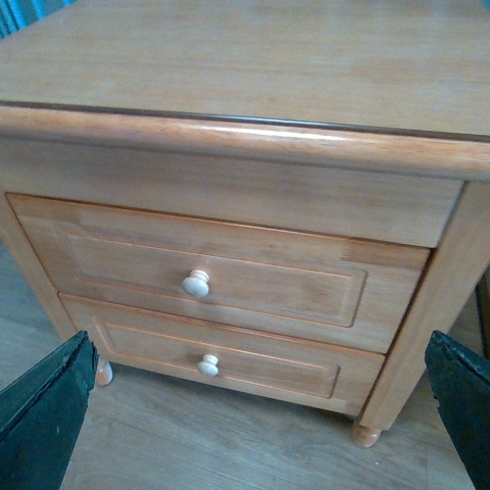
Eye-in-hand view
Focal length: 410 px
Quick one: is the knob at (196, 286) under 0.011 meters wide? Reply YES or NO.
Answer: NO
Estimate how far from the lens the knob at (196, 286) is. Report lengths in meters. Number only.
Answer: 0.368
